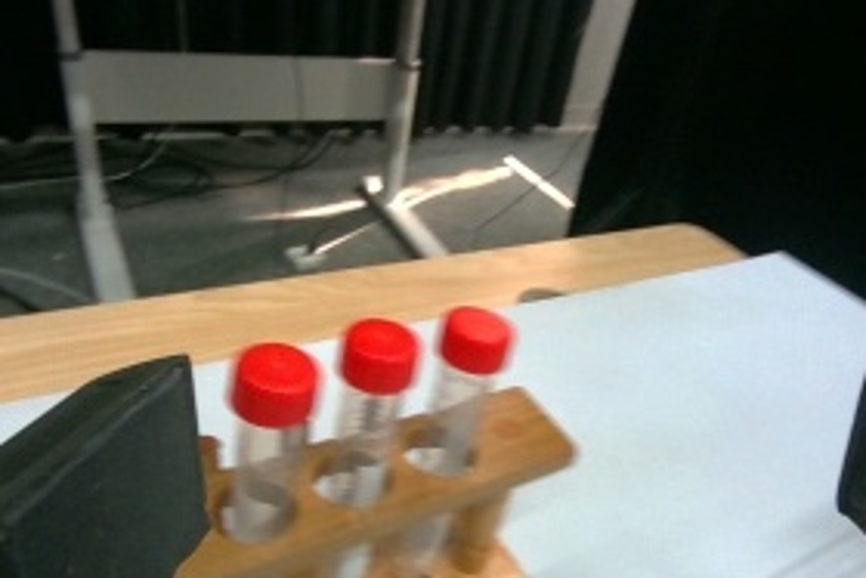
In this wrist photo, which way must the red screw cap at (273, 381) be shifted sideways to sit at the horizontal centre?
Right

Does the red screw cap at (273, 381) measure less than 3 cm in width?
Yes

